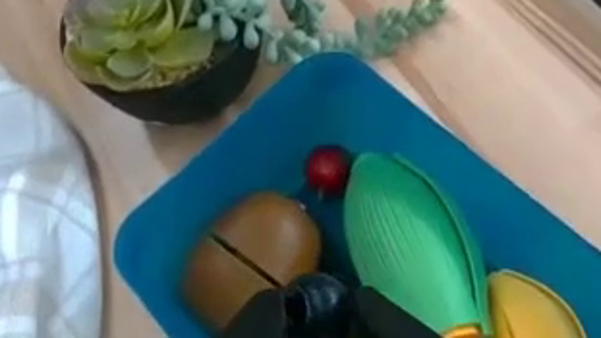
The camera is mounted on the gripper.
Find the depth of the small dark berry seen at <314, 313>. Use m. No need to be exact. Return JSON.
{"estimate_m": 0.11}

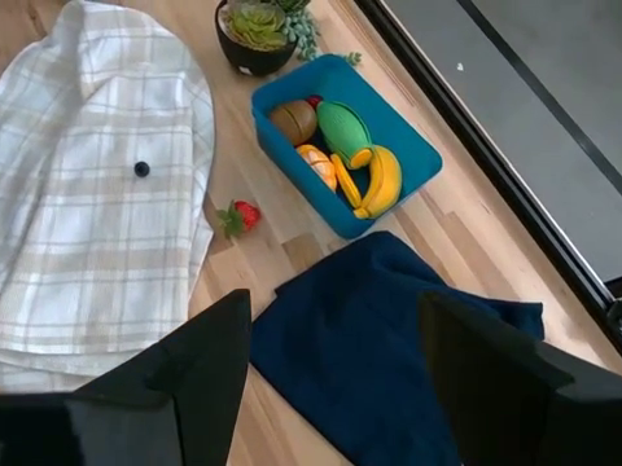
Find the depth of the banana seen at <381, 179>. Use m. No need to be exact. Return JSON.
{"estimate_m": 0.46}

